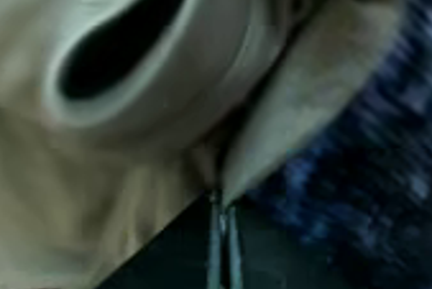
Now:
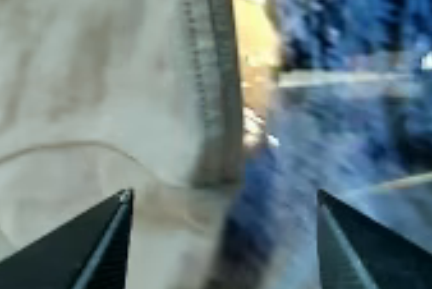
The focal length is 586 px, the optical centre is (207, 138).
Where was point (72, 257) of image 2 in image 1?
on the gripper
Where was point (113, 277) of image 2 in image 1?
on the gripper
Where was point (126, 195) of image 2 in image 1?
on the gripper
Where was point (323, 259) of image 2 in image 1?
on the gripper
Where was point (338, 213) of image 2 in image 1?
on the gripper
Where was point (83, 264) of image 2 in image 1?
on the gripper
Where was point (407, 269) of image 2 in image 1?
on the gripper
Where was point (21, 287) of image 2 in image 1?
on the gripper
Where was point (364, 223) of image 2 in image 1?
on the gripper
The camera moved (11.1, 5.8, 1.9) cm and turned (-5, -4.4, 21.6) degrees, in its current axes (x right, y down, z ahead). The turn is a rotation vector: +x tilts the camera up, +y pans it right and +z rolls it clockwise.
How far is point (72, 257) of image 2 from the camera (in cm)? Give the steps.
In image 1: it moves with the camera, so can't triangulate
Estimated depth ~ 12.1 cm
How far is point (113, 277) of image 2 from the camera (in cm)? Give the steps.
In image 1: it moves with the camera, so can't triangulate
Estimated depth ~ 14.8 cm
